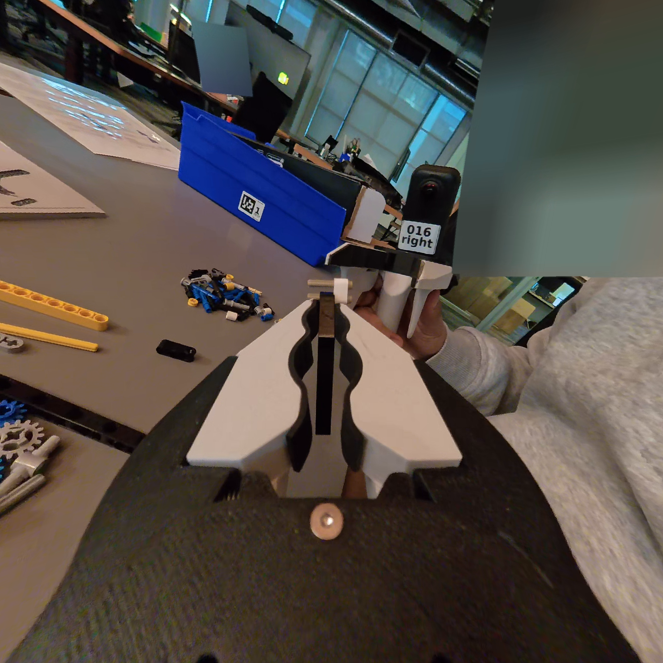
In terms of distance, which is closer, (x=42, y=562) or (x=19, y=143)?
(x=42, y=562)

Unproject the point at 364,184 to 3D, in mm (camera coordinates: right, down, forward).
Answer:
(53, -238, 451)

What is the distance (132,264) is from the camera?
24.1 cm

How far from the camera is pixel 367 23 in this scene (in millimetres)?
4603

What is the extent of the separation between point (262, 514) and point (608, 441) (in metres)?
0.221

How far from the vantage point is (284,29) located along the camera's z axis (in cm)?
468.1

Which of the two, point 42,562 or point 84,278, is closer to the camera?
point 42,562

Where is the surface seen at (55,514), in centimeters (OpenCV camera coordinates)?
(-10.8, 7.2, 10.9)

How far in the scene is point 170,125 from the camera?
3.401m

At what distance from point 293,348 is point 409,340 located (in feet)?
0.703

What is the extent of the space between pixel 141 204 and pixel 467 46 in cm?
561.5

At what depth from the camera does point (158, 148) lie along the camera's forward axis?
1.701 feet

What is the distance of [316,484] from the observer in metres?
0.174

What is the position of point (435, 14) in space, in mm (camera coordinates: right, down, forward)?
(1398, -4279, 3772)

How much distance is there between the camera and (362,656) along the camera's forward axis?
3.7 cm

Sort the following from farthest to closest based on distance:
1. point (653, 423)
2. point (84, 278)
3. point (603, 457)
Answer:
point (84, 278), point (603, 457), point (653, 423)

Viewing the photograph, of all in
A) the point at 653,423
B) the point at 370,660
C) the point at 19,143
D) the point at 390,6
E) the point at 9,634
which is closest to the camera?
the point at 370,660

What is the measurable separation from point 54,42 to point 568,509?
21.061 ft

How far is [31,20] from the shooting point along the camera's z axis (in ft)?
10.915

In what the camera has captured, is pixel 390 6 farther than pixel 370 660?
Yes

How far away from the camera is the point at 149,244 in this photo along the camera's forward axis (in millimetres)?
276

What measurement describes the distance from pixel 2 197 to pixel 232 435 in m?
0.302

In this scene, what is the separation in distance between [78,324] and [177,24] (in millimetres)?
3489
